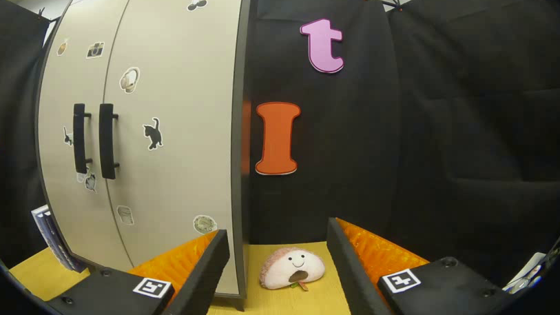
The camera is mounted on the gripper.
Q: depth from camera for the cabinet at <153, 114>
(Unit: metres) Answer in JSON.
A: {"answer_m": 0.32}
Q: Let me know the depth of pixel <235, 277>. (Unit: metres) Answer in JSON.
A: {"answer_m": 0.40}
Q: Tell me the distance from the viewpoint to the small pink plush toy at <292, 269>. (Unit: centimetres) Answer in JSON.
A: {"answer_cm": 57}
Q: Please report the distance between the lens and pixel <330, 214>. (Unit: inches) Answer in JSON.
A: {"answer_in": 34}
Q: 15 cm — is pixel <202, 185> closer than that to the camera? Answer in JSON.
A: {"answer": false}
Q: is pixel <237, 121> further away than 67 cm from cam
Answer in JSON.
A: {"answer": false}
